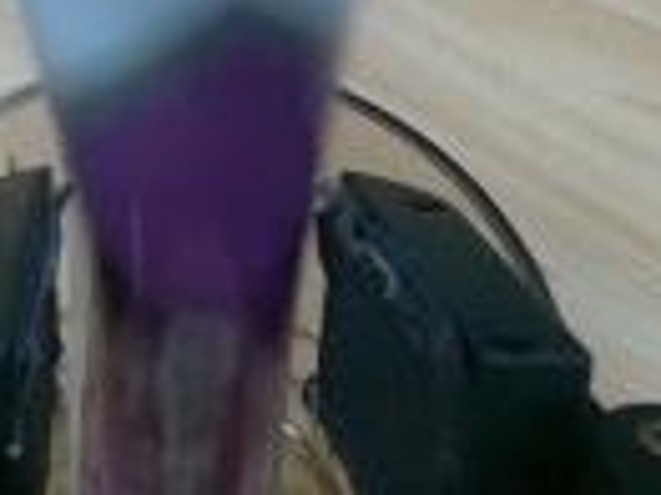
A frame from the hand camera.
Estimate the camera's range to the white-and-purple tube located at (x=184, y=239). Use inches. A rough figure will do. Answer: Maybe 3in.
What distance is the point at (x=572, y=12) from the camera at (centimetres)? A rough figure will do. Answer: Roughly 26cm.
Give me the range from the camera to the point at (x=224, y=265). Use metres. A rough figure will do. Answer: It's 0.09m away.
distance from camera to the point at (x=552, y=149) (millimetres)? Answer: It's 247mm away.
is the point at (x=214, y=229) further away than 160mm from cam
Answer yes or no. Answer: No.
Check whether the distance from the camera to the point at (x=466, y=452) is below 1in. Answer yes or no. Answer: No.
